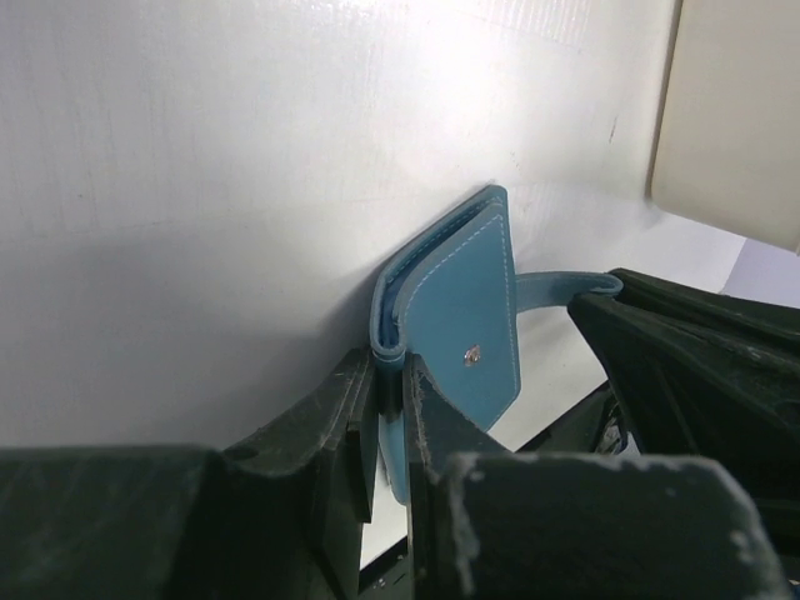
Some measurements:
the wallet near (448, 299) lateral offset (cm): right by 2
